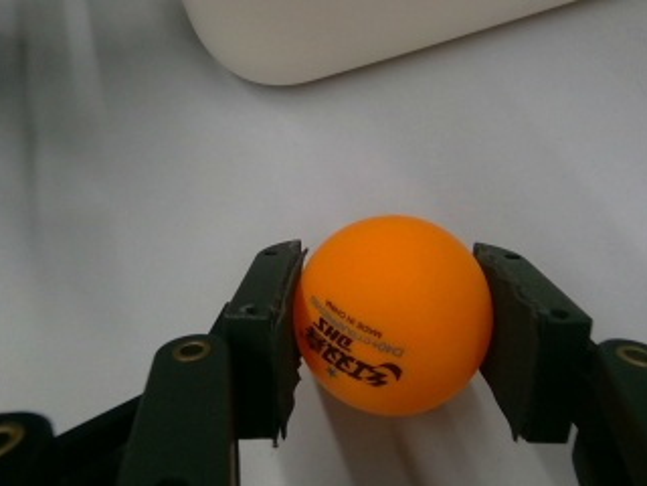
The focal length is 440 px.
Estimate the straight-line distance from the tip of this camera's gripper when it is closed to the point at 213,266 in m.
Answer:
0.05

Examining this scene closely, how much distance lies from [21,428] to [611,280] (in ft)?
0.46

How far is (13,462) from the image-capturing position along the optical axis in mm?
51

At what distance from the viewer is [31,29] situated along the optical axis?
201 mm

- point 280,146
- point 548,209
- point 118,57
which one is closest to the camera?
point 548,209

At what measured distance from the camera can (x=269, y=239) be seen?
0.459ft

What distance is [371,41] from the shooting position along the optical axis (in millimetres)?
154

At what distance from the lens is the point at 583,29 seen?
0.18m

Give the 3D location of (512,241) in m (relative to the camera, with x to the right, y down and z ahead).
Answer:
(0.058, 0.000, 0.133)

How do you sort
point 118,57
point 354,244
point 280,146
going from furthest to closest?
1. point 118,57
2. point 280,146
3. point 354,244

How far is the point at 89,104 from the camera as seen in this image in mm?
175

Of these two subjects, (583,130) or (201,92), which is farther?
(201,92)

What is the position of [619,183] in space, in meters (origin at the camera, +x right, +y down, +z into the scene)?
(0.098, -0.020, 0.140)

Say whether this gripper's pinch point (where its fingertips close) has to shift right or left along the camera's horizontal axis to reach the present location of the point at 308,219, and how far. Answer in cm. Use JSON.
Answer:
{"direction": "left", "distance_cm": 1.9}

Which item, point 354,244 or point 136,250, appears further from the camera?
point 136,250

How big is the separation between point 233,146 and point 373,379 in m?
0.12

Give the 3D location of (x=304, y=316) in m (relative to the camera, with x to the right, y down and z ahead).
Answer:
(-0.003, 0.012, 0.070)

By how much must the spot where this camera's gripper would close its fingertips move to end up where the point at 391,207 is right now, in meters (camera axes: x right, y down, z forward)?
(0.008, -0.018, 0.030)

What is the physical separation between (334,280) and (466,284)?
0.067ft

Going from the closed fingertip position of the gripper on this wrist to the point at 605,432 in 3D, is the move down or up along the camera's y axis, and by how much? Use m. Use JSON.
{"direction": "down", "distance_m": 0.020}

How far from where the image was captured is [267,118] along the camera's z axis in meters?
0.17

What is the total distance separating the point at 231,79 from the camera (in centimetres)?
17.6

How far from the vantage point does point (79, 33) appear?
7.77 inches

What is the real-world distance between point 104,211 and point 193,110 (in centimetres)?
5.1

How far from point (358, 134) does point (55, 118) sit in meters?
0.12

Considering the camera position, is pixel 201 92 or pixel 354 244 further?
pixel 201 92

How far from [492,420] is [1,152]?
0.19 meters
